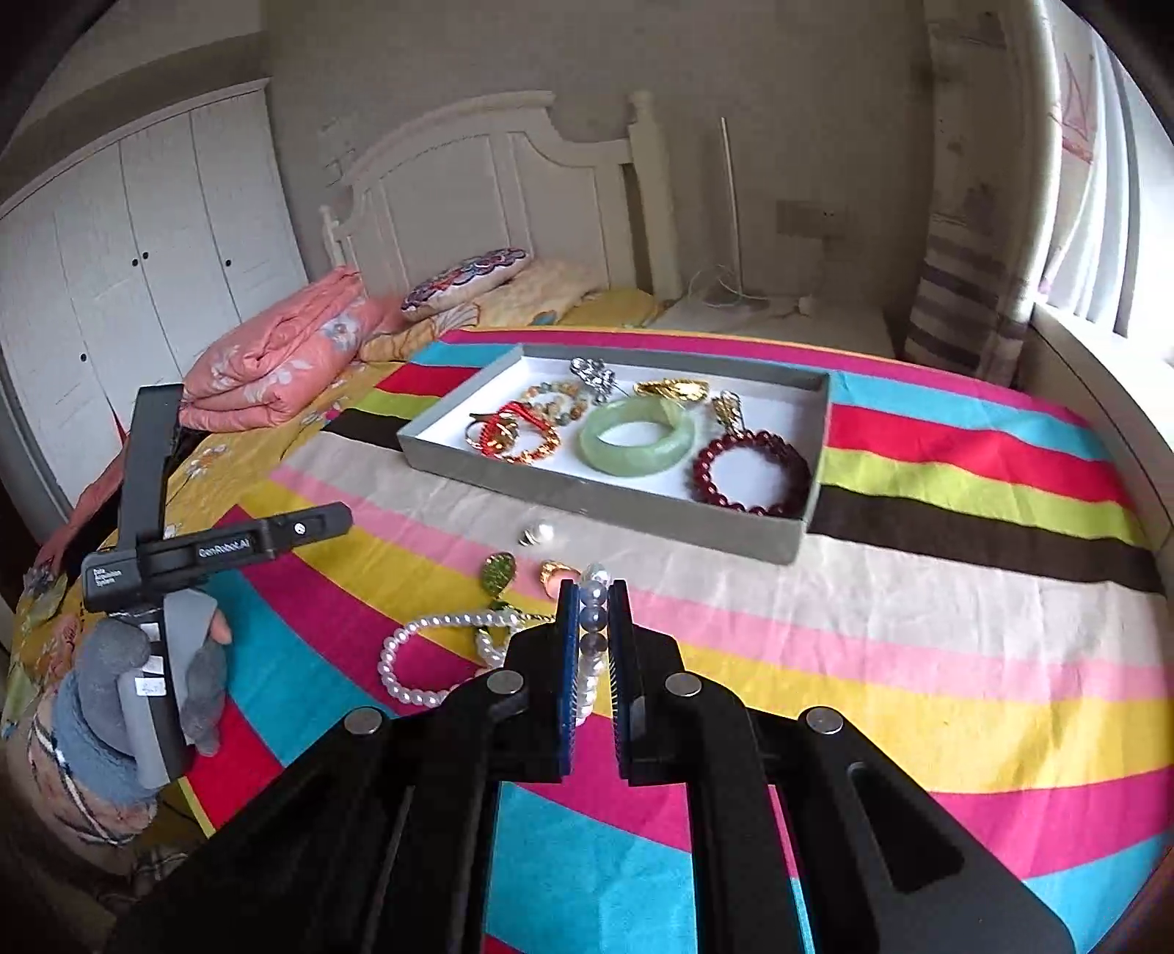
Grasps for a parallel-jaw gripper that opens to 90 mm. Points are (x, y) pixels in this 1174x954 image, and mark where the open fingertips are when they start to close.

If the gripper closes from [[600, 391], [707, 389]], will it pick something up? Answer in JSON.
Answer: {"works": false, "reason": "misses"}

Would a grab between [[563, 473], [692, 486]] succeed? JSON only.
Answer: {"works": false, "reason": "slips"}

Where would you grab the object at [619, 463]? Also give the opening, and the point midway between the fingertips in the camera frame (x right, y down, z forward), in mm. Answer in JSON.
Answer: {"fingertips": [[576, 466], [703, 435]], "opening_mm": 90, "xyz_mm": [34, -24, 302]}

